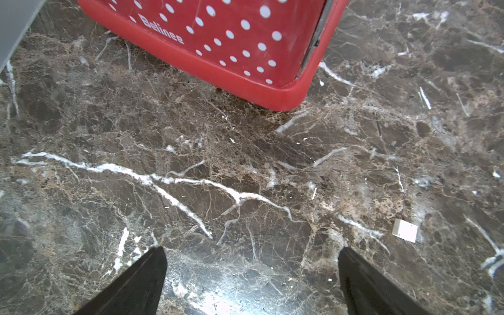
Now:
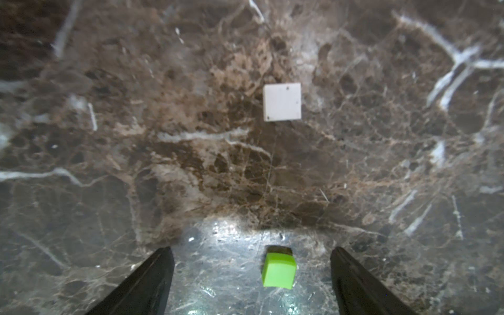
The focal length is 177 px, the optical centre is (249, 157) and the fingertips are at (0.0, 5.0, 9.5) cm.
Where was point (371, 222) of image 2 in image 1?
out of view
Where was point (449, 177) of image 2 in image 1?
out of view
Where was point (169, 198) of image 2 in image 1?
[329, 249]
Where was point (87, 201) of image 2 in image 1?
[289, 229]
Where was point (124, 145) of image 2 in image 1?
[321, 212]
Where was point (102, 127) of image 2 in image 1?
[315, 199]
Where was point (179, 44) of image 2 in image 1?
[364, 184]
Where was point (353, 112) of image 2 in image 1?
[438, 252]
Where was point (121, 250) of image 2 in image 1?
[289, 265]
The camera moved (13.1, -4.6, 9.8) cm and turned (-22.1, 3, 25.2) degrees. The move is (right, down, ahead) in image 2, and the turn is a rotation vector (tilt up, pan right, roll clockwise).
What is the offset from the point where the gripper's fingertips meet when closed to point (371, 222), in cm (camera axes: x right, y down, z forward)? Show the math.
Same point in image 1: out of view, so can't triangulate
Depth by eye ≈ 11.1 cm
Right of the camera ≈ 7.7 cm
Down from the camera ≈ 3.9 cm
Offset = (right, down, depth) - fingertips = (7.7, 3.9, 11.1) - (0.0, 5.0, 9.5) = (7.7, -1.1, 1.6) cm
Between the fingers? no
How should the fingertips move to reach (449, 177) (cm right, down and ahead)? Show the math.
Same point in image 1: out of view, so can't triangulate
Depth by eye ≈ 10.8 cm
Right of the camera = (x - centre x) * depth / focal length = (449 - 249) * 10.8 / 177 = 12.2 cm
Down from the camera = (y - centre y) * depth / focal length = (177 - 157) * 10.8 / 177 = 1.2 cm
Offset = (right, down, depth) - fingertips = (12.2, 1.2, 10.8) - (0.0, 5.0, 9.5) = (12.2, -3.8, 1.3) cm
Between the fingers? no
